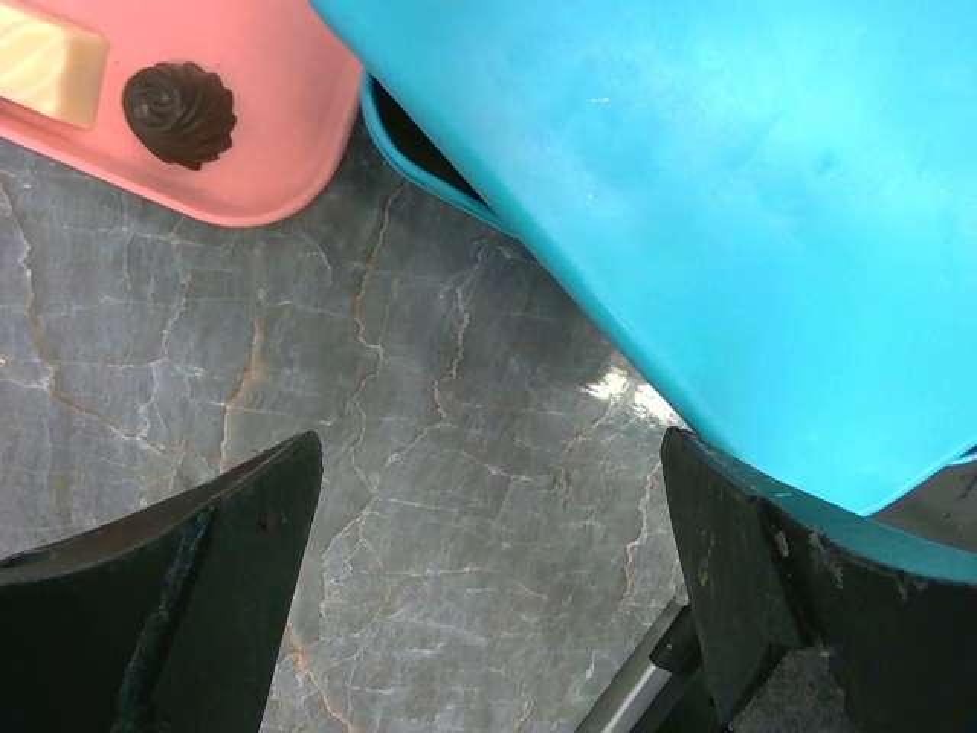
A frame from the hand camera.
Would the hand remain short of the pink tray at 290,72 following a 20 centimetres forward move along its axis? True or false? False
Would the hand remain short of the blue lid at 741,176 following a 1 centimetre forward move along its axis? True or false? True
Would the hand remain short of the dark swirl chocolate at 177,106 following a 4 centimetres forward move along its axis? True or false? True
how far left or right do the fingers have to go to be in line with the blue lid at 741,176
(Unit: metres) 0.05 metres to the right
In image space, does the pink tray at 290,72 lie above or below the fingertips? Above
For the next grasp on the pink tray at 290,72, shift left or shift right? Left
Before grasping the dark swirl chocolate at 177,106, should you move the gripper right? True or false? False
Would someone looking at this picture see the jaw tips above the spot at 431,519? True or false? True
